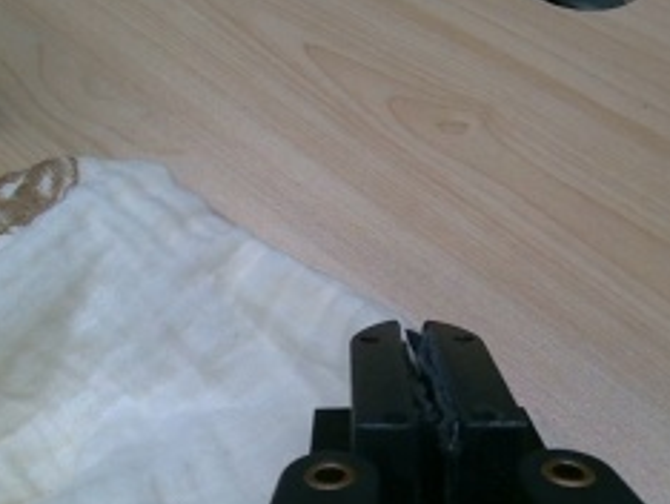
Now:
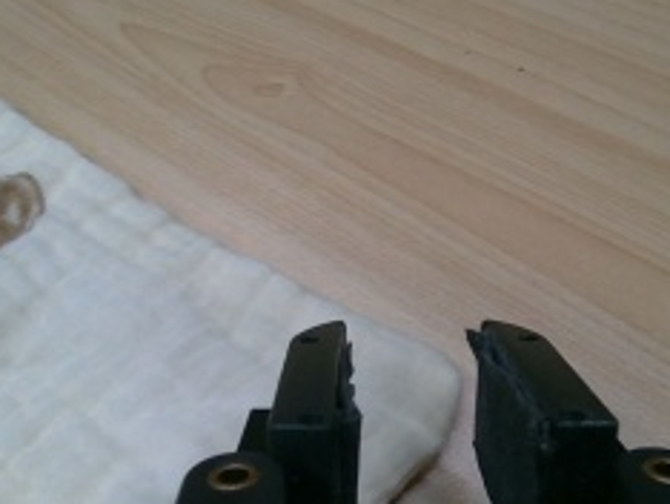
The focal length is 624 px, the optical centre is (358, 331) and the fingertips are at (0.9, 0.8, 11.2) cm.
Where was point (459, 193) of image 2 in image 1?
[644, 252]
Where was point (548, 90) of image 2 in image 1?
out of view
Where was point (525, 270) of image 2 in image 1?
out of view
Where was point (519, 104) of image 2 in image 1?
out of view
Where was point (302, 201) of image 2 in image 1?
[494, 247]
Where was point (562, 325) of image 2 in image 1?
out of view
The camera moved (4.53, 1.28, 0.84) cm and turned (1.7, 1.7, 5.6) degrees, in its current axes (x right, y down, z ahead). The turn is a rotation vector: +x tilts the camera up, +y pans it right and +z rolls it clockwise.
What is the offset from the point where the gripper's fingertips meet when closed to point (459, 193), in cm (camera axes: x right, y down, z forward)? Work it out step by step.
Same point in image 1: (644, 252)
Lens distortion: small
Corrected for the turn = (644, 252) rotated by (-1.7, -1.7, -5.6) degrees = (613, 245)
Parallax in x = 613 - 459 = 154 px
Pixels from centre = 613 - 358 = 255 px
Depth = (focal length × move right - pixels from centre × move ahead) / parallax = (624 × 4.53 - 255 × 0.84) / 154 = (2826.72 - 214.2) / 154 = 2612.52 / 154 = 17.0 cm
Right of the camera = (x - centre x) × depth / focal length = (459 - 358) × 17.0 / 624 = 2.8 cm
Down from the camera = (y - centre y) × depth / focal length = (193 - 331) × 17.0 / 624 = -3.8 cm
From the fingertips = (right, down, depth) - fingertips = (2.8, -3.8, 17.0) - (0.9, 0.8, 11.2) = (1.9, -4.6, 5.8) cm
Would the fingertips close on that exact spot? no
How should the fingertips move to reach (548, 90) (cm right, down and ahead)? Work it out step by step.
Same point in image 1: out of view, so can't triangulate
Estimated depth ≈ 18.9 cm
Right of the camera = (x - centre x) × depth / focal length = (548 - 358) × 18.9 / 624 = 5.8 cm
Down from the camera = (y - centre y) × depth / focal length = (90 - 331) × 18.9 / 624 = -7.3 cm
From the fingertips = (right, down, depth) - fingertips = (5.8, -7.3, 18.9) - (0.9, 0.8, 11.2) = (4.9, -8.1, 7.7) cm
Would the fingertips close on that exact spot? no
